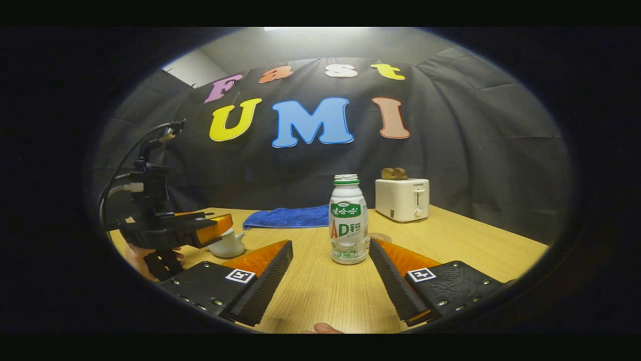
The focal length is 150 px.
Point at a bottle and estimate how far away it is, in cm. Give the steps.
Location: (348, 207)
Edge pixels: (329, 220), (368, 218)
Size in the image = √((368 − 329)² + (220 − 218)²) = 39 px
Real size ≈ 6.2 cm
Distance from the camera = focal length × real size ÷ size in the image = 150 × 6.2 ÷ 39 = 23.8 cm
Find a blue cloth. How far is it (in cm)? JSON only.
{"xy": [283, 217], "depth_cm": 49.1}
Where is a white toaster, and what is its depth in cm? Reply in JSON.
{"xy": [401, 199], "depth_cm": 41.3}
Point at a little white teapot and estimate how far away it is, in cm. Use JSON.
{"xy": [228, 248], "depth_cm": 23.4}
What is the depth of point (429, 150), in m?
0.582
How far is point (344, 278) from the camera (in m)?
0.197
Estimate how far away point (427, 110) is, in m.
0.513
